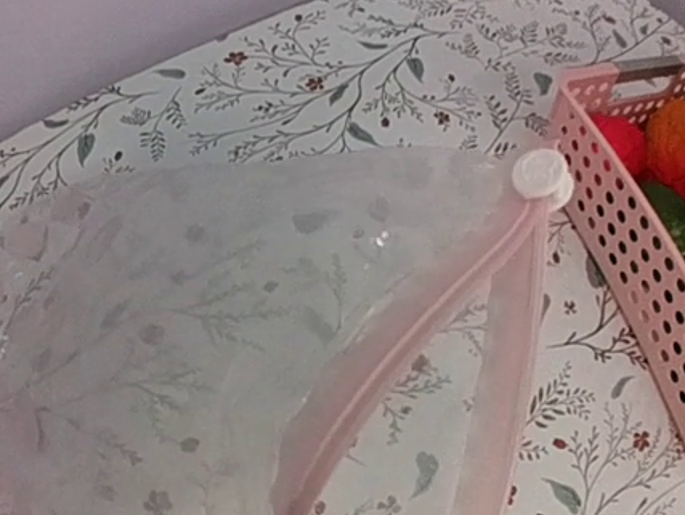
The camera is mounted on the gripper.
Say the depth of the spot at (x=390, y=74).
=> Depth: 446 mm.
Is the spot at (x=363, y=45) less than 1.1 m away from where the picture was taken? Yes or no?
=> Yes
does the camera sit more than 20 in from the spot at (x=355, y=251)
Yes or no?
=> No
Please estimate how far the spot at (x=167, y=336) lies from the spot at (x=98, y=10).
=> 268 mm
